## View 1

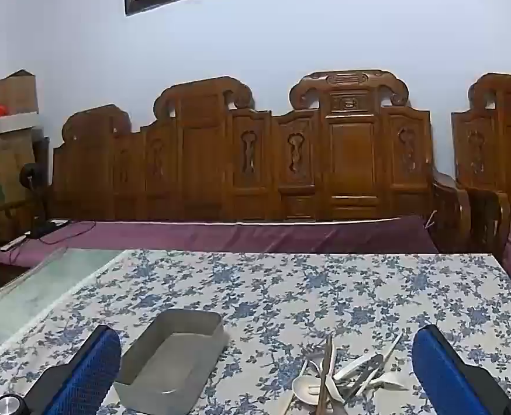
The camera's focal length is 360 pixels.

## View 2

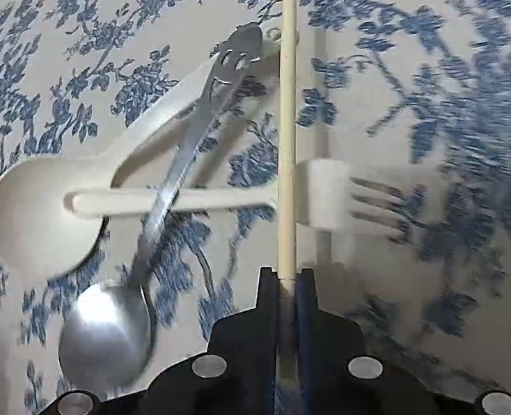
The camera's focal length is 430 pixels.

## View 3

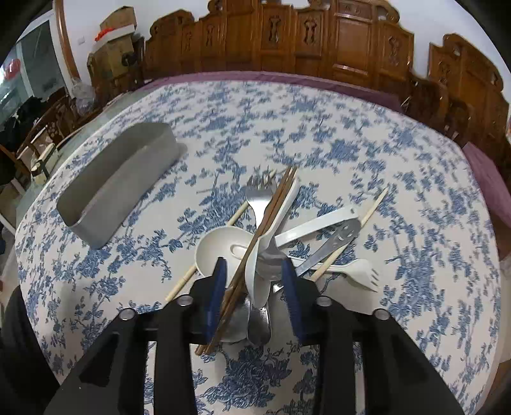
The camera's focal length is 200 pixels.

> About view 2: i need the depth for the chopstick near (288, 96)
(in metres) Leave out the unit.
0.14
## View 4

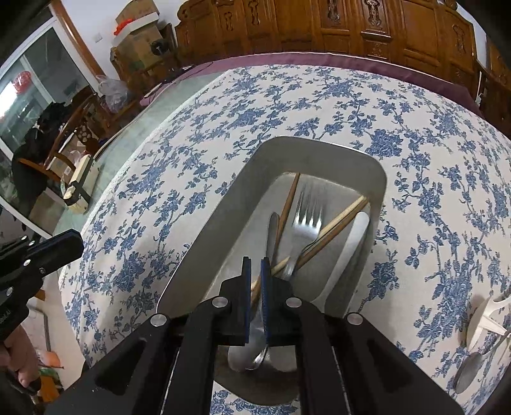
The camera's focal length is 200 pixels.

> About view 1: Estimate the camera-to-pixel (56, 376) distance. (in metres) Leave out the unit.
0.08
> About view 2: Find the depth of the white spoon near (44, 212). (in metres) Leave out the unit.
0.18
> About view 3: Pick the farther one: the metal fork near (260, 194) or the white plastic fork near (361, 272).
metal fork
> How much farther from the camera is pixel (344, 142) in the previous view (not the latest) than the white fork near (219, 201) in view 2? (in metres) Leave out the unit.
0.11
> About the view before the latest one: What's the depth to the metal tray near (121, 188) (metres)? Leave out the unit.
0.21
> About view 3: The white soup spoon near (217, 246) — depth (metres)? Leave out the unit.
0.17
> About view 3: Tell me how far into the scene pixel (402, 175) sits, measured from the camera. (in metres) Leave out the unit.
0.23
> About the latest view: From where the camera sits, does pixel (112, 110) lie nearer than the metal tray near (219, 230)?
Nope
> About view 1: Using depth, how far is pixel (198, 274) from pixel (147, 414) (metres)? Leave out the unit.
0.46
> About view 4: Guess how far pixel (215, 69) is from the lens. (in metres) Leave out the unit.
0.95
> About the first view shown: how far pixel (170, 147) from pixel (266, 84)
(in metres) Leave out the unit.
0.57
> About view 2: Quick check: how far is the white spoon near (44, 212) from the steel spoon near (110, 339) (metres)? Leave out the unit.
0.07
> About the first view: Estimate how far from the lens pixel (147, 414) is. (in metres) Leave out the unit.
0.44
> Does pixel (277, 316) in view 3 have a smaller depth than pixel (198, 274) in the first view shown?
Yep
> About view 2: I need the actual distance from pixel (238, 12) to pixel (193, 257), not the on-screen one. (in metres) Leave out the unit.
0.13
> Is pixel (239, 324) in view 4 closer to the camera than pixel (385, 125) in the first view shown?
Yep
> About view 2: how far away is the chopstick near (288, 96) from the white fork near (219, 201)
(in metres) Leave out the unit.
0.05
